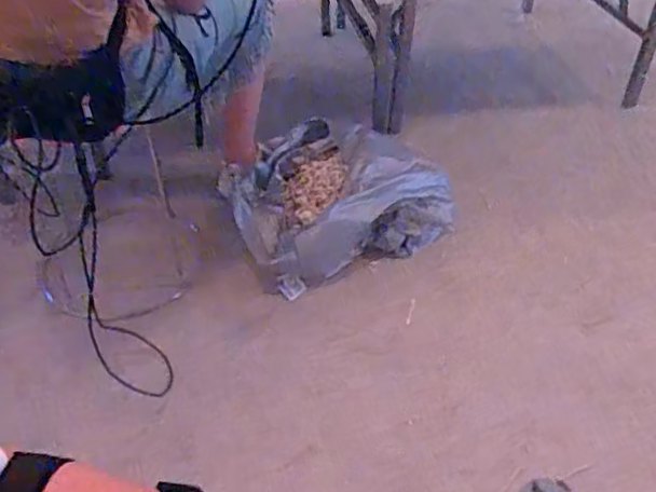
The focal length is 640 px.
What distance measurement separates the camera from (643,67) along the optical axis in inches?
73.26

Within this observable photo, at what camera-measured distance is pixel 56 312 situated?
126.0 centimetres

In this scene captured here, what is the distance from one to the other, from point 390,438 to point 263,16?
2.814ft

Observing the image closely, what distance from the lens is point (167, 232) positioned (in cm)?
142.9

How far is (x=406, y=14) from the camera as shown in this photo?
1.580 metres

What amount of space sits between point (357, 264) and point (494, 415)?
0.440 metres

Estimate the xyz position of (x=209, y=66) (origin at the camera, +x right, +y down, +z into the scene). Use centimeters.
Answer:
(-23.4, -35.6, 127.5)

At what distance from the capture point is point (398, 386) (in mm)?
1179

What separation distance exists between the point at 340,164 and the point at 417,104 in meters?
0.474

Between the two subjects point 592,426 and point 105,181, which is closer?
point 592,426

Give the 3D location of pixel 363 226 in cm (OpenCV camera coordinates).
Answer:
(7.4, -4.2, 136.2)

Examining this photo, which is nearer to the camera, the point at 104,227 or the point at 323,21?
the point at 104,227

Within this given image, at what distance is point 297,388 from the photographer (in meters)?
1.209

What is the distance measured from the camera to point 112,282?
133.4cm

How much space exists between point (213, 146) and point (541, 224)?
0.790 meters

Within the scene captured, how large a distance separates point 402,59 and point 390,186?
483mm

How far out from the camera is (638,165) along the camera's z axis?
5.604 feet

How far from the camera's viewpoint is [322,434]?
1.134 m

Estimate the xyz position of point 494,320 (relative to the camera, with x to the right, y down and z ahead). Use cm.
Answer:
(33.6, 15.1, 129.8)

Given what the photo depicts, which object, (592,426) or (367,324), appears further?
(367,324)

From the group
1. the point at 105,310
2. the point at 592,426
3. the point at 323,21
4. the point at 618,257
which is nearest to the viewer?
the point at 592,426

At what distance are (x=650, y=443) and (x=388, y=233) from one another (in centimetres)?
63.4

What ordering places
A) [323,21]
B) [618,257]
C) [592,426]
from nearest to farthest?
[592,426], [618,257], [323,21]
